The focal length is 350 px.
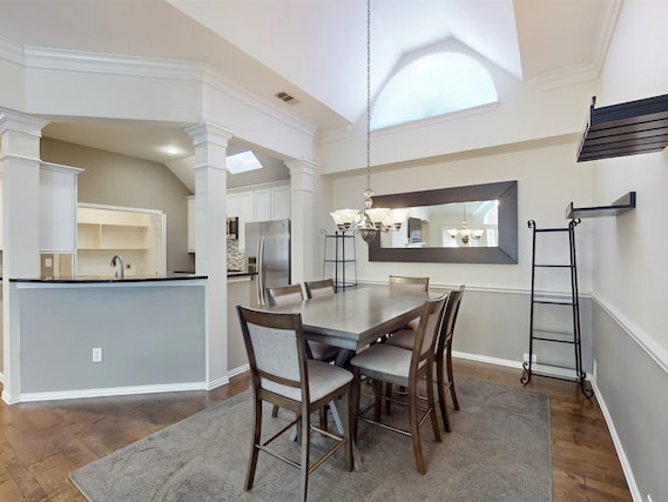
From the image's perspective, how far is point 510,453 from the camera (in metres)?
2.23

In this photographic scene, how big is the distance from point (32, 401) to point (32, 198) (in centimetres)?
172

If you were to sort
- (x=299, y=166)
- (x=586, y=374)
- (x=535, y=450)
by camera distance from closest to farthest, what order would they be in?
(x=535, y=450) < (x=586, y=374) < (x=299, y=166)

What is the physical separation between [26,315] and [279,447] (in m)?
2.42

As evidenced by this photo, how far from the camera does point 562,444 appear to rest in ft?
7.69

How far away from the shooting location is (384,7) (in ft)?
11.7

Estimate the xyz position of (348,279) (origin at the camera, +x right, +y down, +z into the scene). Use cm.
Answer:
(19, 40, 495)

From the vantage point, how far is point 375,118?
453 centimetres

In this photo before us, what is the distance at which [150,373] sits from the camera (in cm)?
310

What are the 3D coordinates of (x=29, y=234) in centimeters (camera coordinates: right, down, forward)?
(-260, -14, 283)

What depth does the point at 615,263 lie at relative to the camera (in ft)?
8.26

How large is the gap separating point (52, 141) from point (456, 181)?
5.19 meters

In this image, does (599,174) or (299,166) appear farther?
(299,166)

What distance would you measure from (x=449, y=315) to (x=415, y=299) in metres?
0.46

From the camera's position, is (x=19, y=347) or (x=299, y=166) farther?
(x=299, y=166)

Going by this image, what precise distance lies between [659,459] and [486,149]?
3.07 metres

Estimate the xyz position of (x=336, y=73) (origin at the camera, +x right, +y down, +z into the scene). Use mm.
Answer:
(18, -1959, 3830)

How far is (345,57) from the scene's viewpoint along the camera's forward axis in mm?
3782

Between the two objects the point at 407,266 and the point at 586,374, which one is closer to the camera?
the point at 586,374

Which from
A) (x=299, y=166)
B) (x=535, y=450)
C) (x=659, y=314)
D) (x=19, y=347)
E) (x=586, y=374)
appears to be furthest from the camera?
(x=299, y=166)

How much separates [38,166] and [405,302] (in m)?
3.32

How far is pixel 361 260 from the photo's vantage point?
16.0ft

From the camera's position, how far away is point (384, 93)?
14.8ft
